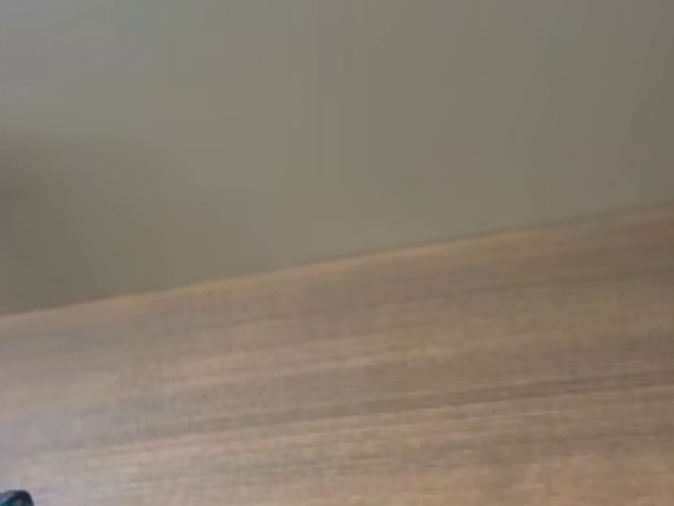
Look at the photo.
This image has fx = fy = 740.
Let me know the depth of pixel (250, 264). Measure in centimetres. A rough figure will do.
67 cm
Estimate the distance between the camera and pixel (80, 466). Measure in centimetres. A rough figure will do.
48 cm
Of pixel (436, 241) and pixel (532, 62), which lies nearer to the camera?
Pixel (532, 62)
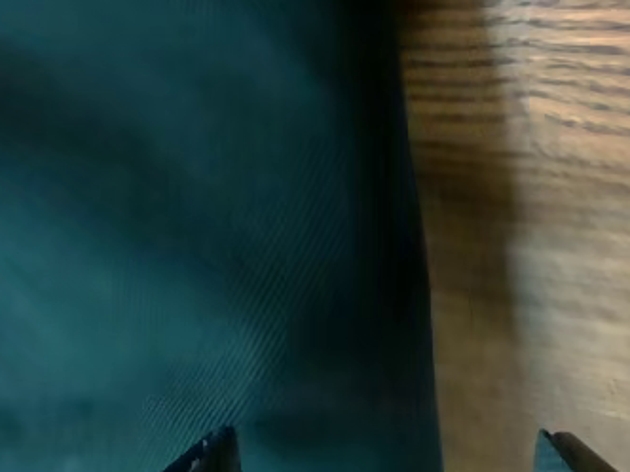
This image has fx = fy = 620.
Let me know the depth of pixel (611, 171). Measure in centimetres. A rough figure will do.
9 cm
Estimate the distance between the camera and pixel (29, 52). Measure in centimetres. A rough figure will do.
12 cm
Of pixel (23, 33) and pixel (414, 76), which lies nearer to the camera?
Pixel (414, 76)
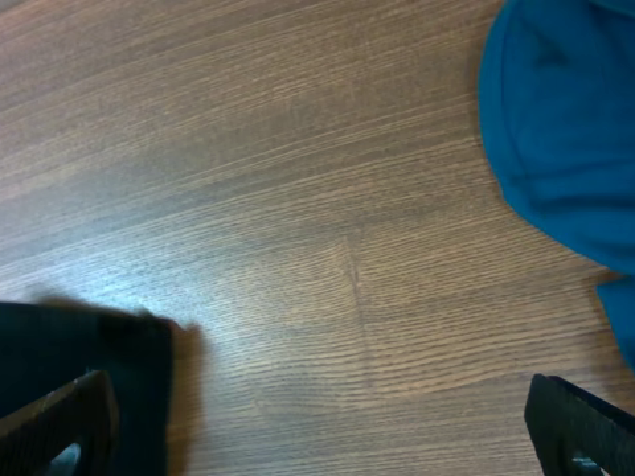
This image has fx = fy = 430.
Let me know the depth of pixel (416, 425). Measure in centimetres. A rough figure will do.
24 cm
Estimate the distance between the camera and pixel (20, 295). Measure in centimetres. A rough figure will do.
33 cm
Of pixel (166, 193) and pixel (521, 192), which lies nearer to the camera?
Pixel (521, 192)
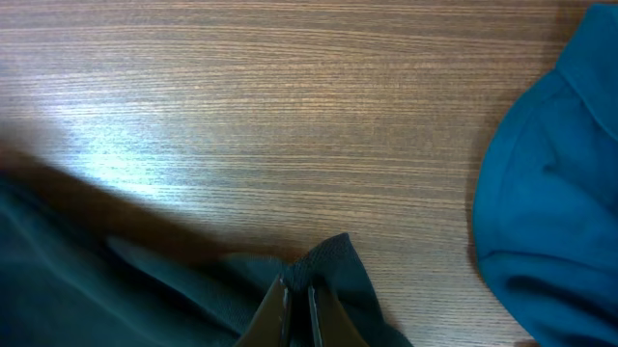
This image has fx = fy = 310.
Let me know the depth of pixel (586, 48). Measure in centimetres. A rough figure will do.
21 cm
Estimate the distance between the camera and pixel (73, 14). Measure in centimetres. A rough figure will do.
26 cm
Of pixel (319, 328) and pixel (598, 171), which lies nearer to the camera?
Pixel (319, 328)
